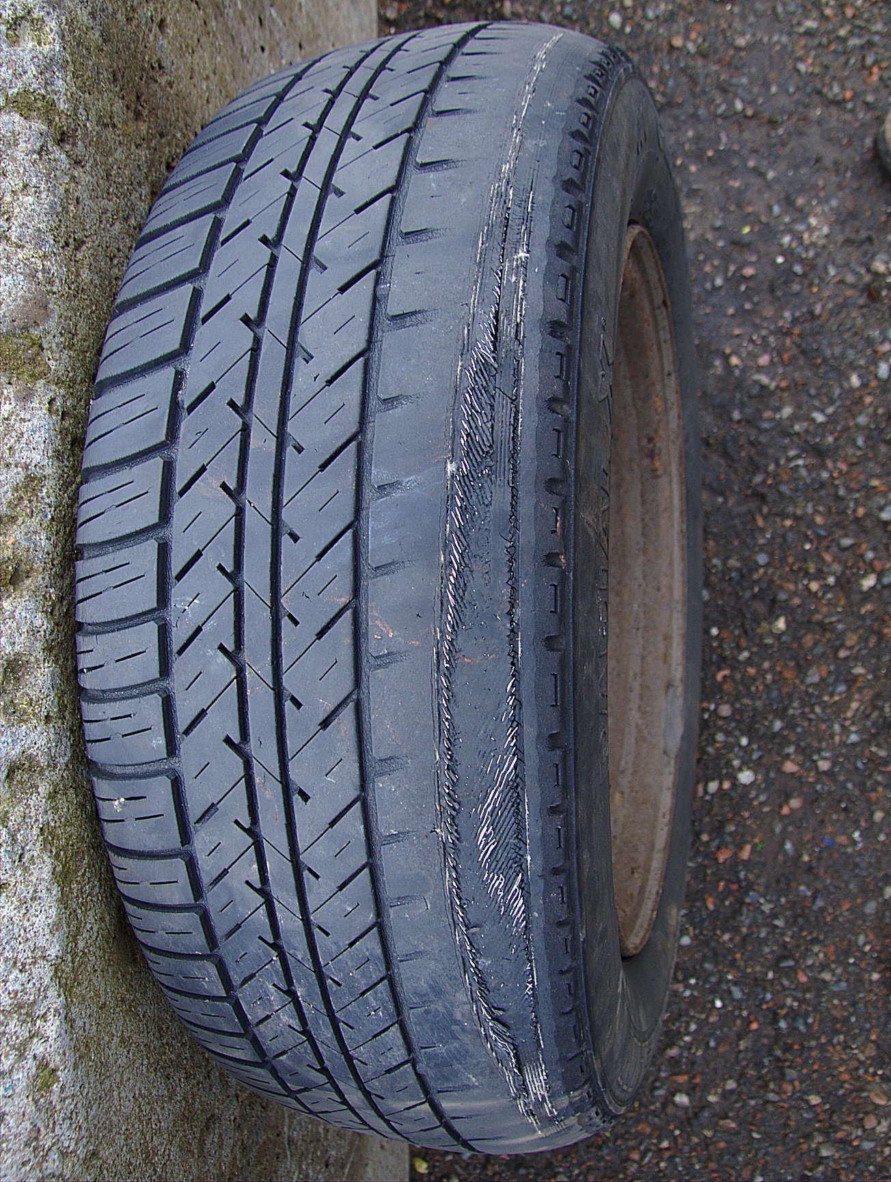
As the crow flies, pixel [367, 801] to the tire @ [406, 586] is 113 mm.
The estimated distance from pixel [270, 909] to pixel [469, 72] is 492 mm.
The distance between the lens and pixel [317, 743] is 679 mm.
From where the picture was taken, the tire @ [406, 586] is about 669 mm away.
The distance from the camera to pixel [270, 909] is 703 mm.
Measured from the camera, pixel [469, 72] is 768 mm away.
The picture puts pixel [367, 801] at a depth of 677 mm.
